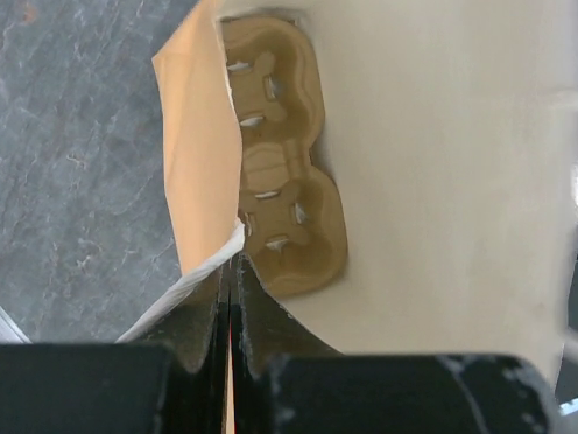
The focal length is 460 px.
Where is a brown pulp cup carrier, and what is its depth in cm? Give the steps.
Location: (290, 202)
Endpoints: (259, 16), (303, 291)
Span in pixels = √((303 − 259)² + (291 − 16)²) = 278 px
Physical span ≈ 16.6 cm
Distance from the camera = focal length × physical span ÷ span in pixels = 460 × 16.6 ÷ 278 = 27.5 cm
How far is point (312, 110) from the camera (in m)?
0.273
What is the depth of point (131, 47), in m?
0.407
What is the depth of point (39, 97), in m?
0.440
